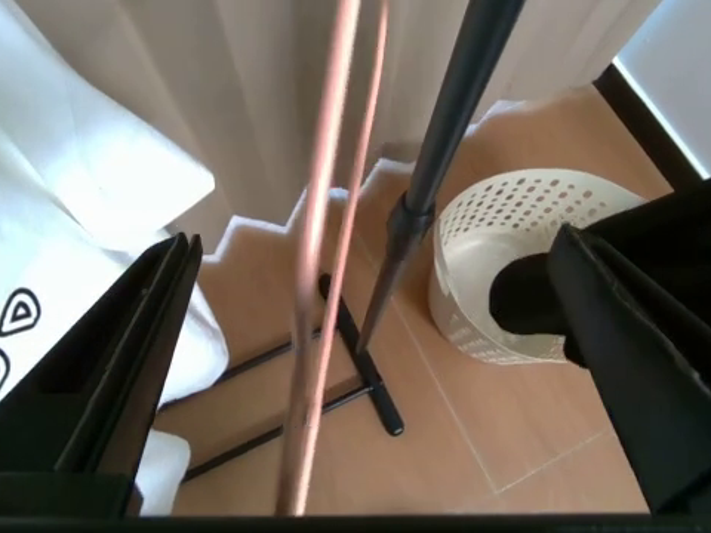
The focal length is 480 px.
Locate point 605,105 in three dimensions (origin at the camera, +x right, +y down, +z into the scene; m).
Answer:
(0.735, -0.475, 1.453)

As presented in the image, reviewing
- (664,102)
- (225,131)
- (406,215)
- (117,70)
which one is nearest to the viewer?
(406,215)

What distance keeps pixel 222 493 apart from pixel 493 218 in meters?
0.881

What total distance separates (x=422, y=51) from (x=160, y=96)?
490 millimetres

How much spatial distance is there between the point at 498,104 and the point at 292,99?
0.747m

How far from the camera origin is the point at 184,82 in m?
0.729

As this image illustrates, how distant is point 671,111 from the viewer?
4.168 ft

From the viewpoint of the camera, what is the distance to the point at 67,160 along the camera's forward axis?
0.369 m

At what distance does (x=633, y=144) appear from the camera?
1.409 metres

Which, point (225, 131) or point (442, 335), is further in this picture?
point (442, 335)

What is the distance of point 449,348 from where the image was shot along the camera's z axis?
1.186 meters

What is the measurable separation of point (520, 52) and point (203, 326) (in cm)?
91.2

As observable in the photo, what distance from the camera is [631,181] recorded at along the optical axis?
136.6cm

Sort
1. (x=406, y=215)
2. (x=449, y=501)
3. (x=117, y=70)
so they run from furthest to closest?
(x=449, y=501) → (x=117, y=70) → (x=406, y=215)

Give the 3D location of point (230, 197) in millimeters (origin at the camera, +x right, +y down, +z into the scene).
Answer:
(-285, -157, 1096)

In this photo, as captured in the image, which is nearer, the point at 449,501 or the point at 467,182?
the point at 449,501

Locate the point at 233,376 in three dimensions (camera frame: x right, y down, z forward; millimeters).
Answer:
(-288, 259, 1131)

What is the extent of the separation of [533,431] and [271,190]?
816mm

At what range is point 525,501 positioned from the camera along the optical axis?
1080 mm

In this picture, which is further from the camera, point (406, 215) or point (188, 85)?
point (188, 85)

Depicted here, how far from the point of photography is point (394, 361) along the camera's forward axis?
1.171m

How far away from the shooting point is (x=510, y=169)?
1.365 m

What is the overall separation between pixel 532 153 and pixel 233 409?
105.5 cm
